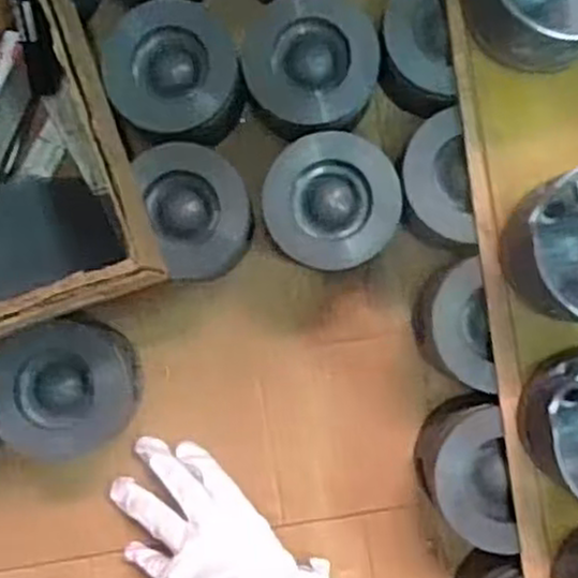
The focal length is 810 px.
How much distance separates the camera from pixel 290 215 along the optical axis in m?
0.528

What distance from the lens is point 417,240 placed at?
59.1 cm

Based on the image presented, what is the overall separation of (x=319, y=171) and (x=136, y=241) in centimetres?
14.2

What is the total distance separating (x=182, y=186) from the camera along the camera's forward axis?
0.536 metres

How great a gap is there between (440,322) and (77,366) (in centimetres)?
23.8

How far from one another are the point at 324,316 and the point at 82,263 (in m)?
0.180

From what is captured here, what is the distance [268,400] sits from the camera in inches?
23.52

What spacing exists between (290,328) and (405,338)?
3.33 inches

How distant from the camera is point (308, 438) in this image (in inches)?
23.49

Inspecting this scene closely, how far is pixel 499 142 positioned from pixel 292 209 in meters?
0.137

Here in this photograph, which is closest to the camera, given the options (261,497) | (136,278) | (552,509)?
(136,278)

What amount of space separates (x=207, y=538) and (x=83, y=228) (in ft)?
0.723

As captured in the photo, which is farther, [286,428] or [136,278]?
[286,428]

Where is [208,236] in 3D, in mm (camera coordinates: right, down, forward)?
(-54, -36, 547)

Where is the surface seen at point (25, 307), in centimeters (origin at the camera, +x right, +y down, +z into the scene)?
(-14.2, 1.0, 43.7)

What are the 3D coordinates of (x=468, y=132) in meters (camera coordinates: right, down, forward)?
(0.113, -0.099, 0.513)

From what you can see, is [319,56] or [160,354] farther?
[160,354]

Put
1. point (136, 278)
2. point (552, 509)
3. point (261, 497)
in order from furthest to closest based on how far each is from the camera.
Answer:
point (261, 497) → point (552, 509) → point (136, 278)

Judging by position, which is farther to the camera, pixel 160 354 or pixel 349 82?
pixel 160 354

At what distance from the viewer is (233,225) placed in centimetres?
55.1

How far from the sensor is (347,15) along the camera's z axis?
52.7 centimetres

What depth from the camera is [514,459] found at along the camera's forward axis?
0.509 metres

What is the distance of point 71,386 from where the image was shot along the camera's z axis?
0.537 m
